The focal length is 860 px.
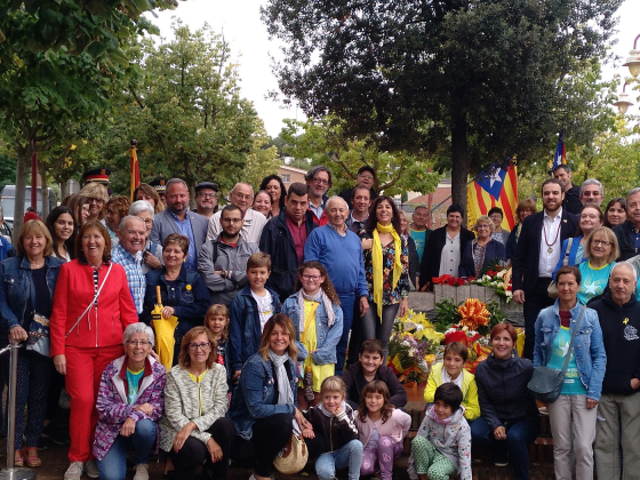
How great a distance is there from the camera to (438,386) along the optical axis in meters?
6.76

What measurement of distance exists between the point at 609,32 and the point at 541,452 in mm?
8627

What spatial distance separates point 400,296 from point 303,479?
6.97 ft

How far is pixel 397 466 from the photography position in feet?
23.1

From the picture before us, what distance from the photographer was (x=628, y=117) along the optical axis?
27937 millimetres

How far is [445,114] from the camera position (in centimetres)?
1371

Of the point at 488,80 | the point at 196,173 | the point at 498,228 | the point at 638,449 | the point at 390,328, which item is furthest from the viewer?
the point at 196,173

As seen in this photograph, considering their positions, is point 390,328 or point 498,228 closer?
point 390,328

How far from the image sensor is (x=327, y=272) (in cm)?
748

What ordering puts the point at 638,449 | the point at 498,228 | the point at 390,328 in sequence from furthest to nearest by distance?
the point at 498,228 > the point at 390,328 > the point at 638,449

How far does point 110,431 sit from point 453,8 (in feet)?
28.7

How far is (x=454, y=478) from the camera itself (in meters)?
6.67

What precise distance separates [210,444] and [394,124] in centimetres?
852

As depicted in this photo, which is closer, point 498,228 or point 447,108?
point 498,228

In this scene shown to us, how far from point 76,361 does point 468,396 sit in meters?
3.08

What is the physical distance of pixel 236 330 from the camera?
6.96 meters

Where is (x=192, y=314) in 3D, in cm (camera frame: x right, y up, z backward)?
(-108, -64, -733)

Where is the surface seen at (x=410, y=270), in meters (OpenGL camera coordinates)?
(1.02, -0.34, -9.65)

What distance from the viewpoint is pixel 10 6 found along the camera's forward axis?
7026mm

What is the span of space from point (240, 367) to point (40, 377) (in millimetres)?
1593

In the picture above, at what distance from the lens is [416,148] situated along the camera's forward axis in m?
14.7

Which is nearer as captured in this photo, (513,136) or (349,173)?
(513,136)

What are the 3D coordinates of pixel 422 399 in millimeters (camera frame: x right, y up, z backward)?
(956, -1490, -8033)
